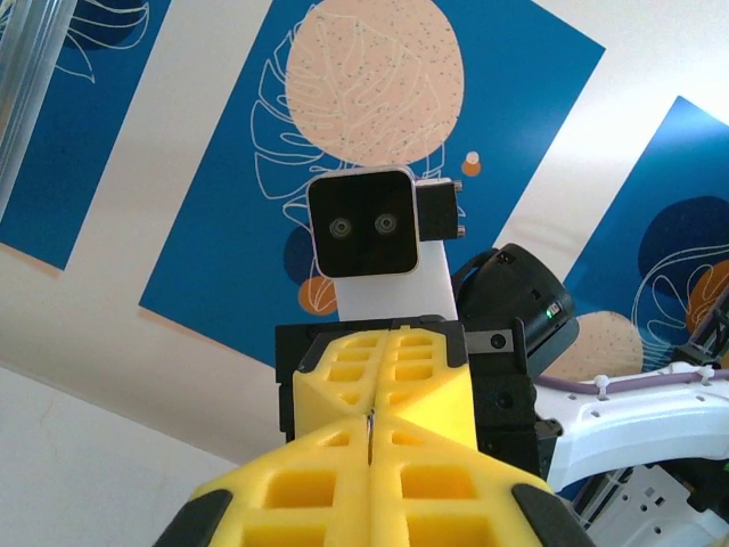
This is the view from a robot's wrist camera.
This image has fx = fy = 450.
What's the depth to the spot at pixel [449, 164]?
approximately 620 millimeters
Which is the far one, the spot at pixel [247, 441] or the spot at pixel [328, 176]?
the spot at pixel [247, 441]
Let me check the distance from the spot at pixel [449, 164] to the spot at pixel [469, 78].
approximately 115 millimeters
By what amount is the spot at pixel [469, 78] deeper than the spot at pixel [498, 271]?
approximately 343 millimeters
